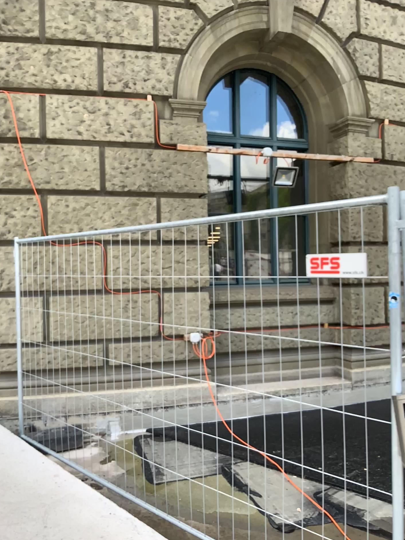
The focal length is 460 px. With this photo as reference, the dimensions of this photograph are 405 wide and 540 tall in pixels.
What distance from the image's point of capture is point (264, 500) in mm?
3256

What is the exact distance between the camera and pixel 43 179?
182 inches

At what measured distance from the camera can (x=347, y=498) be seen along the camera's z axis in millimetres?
3068

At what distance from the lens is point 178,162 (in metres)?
4.89

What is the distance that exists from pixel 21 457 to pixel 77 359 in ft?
4.31

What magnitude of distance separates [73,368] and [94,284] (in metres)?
0.88

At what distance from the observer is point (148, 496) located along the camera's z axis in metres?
3.37

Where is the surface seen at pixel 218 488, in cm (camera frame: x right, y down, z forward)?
(12, 164, 345)

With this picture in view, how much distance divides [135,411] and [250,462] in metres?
1.42

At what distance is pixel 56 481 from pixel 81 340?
1.73 m

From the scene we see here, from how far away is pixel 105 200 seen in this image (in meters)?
4.73

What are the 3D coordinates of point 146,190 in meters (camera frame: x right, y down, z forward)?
(-0.59, -0.84, 4.83)

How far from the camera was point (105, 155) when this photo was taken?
15.6ft

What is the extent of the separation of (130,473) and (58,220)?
8.19ft

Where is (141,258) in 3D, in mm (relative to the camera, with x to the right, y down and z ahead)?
(-625, -116, 4734)

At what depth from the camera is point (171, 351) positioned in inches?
192

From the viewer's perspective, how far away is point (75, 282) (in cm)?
465

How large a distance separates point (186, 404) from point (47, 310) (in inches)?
68.1
